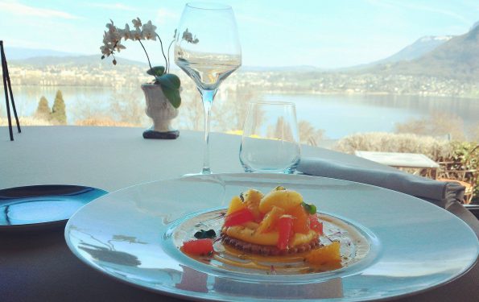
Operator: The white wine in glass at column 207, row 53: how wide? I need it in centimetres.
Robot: My estimate is 8.1cm.
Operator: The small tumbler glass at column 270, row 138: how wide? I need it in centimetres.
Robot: My estimate is 8.3cm.
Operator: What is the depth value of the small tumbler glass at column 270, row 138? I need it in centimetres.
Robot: The depth is 83.3cm.
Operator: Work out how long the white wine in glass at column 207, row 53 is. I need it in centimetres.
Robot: 20.7cm, roughly.
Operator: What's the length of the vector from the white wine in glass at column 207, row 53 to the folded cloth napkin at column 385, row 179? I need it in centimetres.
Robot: That's roughly 26.2cm.
